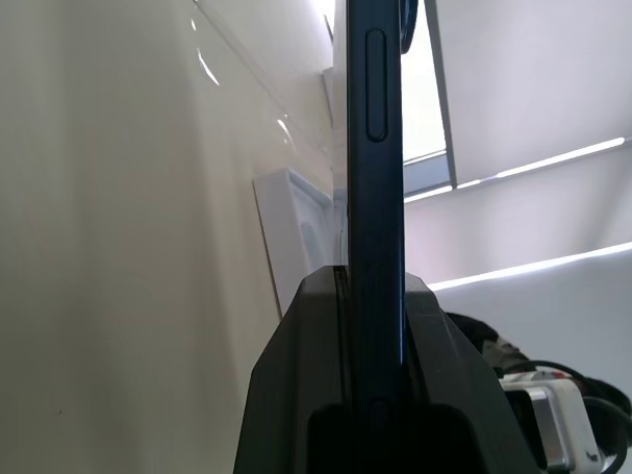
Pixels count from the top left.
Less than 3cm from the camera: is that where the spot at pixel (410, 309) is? no
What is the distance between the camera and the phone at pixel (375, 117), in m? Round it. 0.07
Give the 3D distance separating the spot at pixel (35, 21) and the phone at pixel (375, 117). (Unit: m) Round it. 0.12
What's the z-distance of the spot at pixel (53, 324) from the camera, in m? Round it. 0.10
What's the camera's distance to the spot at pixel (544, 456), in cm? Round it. 21
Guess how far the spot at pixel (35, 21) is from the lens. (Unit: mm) 121
